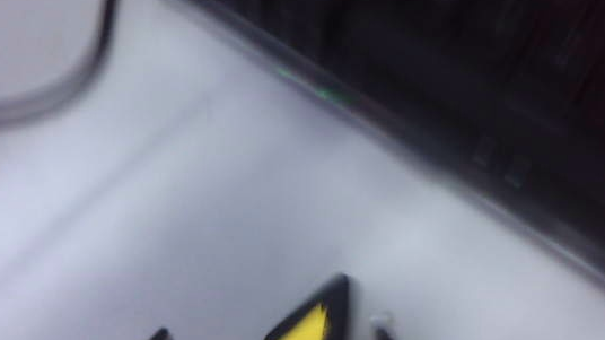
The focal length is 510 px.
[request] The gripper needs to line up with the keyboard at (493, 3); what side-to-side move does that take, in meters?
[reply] right 0.053
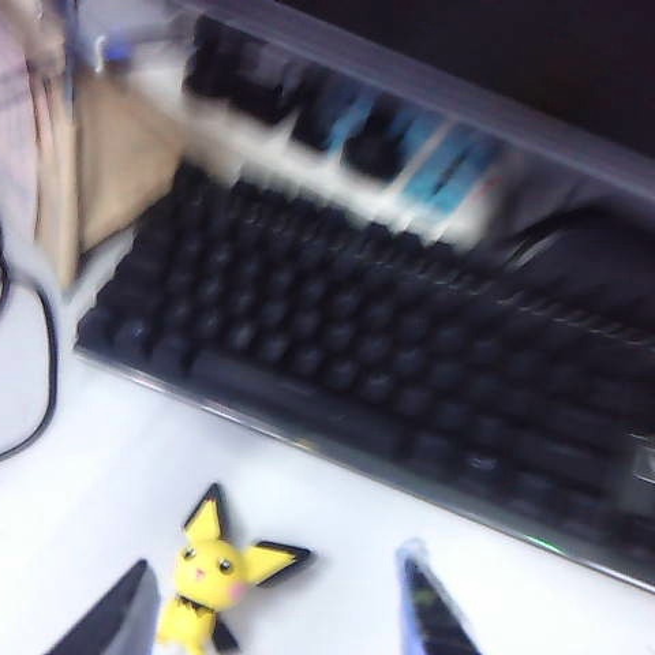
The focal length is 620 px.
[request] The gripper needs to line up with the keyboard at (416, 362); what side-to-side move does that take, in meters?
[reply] right 0.046
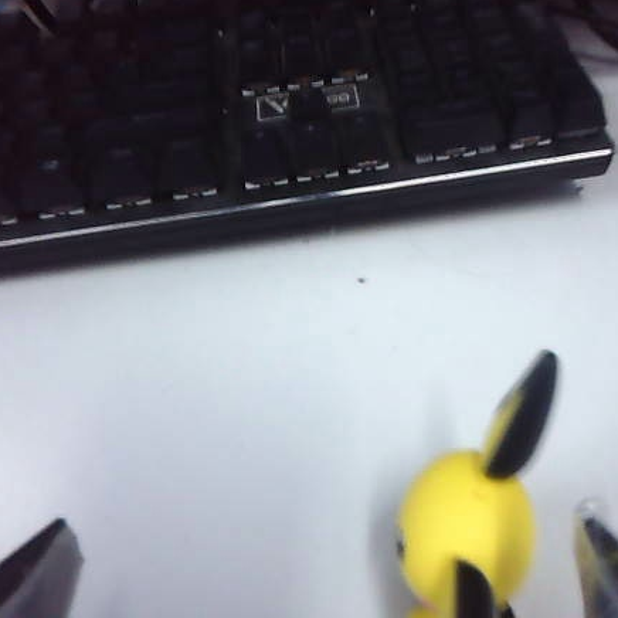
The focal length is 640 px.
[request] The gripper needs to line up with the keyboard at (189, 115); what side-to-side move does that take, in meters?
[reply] left 0.072
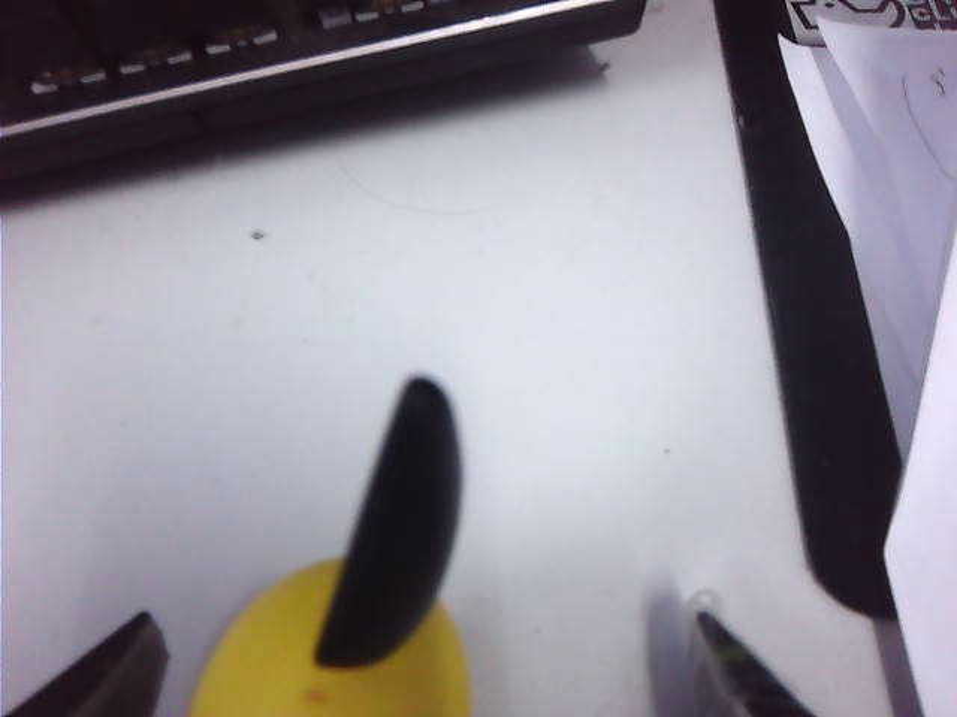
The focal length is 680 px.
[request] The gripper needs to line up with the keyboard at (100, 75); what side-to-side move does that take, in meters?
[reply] left 0.077
